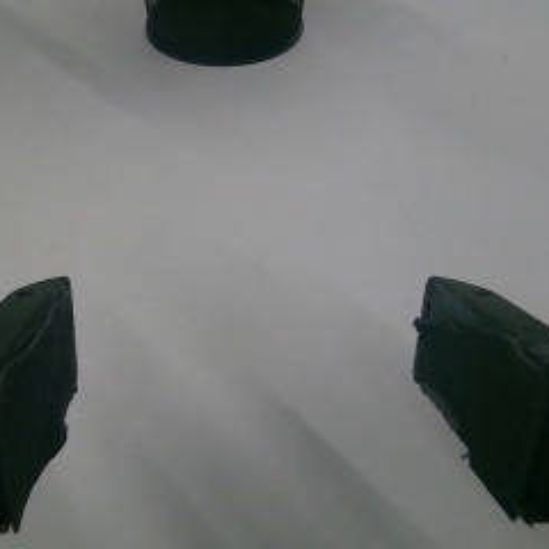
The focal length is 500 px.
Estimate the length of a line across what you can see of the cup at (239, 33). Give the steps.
True size: about 7.7 cm
Endpoints: (145, 33), (300, 33)
Size in the image = 300 - 145 = 155 px
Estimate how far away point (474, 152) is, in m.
0.192
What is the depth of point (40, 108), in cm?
21.8
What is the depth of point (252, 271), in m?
0.157
